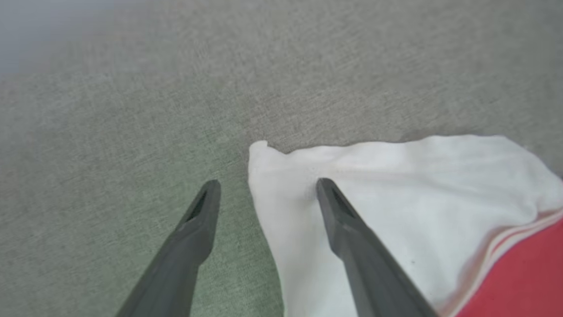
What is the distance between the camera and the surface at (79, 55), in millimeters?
140 mm
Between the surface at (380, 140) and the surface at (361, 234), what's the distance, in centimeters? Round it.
9 cm
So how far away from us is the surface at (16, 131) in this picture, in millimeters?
133 mm
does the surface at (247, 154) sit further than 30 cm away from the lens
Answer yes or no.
no
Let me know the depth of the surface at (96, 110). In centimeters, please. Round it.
14 cm
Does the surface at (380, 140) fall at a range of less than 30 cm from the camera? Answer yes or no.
yes
